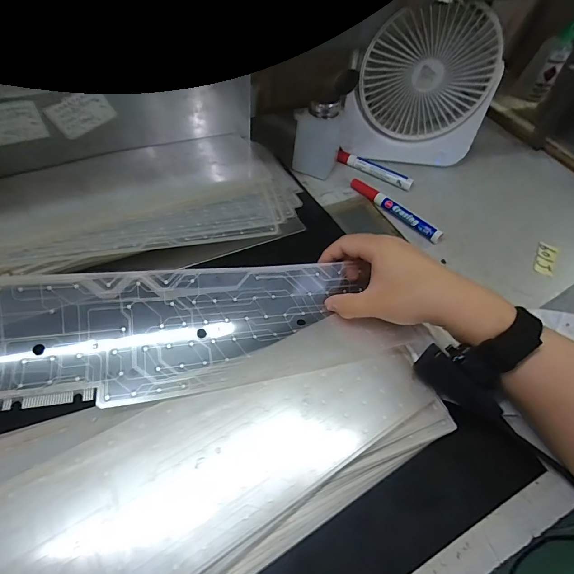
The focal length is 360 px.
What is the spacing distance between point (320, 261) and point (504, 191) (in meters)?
0.326

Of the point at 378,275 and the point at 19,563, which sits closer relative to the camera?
the point at 19,563

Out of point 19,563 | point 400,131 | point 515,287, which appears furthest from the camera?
point 400,131

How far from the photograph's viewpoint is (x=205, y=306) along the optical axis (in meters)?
0.329

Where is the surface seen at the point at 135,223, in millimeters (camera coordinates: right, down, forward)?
(-157, -66, 372)

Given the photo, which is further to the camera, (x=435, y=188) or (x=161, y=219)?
(x=435, y=188)

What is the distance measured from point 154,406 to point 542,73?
0.892 m

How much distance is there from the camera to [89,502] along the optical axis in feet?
0.795

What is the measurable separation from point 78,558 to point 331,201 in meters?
0.429

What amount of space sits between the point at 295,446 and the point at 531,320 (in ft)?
0.696

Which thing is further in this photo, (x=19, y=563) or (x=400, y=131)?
(x=400, y=131)

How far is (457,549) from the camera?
10.11 inches

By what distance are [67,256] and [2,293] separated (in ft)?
0.258

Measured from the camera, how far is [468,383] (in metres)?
0.296

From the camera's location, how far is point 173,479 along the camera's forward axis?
25.2 cm

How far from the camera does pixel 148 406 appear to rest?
28.6 centimetres

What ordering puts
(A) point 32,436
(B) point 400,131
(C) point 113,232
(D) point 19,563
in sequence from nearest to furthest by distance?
(D) point 19,563
(A) point 32,436
(C) point 113,232
(B) point 400,131

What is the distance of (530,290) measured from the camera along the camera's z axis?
0.418 metres

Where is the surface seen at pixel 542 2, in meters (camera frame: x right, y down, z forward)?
(0.502, -0.561, 0.709)

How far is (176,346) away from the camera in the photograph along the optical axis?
31.0cm

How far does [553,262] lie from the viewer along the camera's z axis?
44.2 cm

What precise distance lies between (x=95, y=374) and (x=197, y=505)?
0.127 metres

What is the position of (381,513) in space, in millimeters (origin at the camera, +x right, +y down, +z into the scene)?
(70, 168, 267)
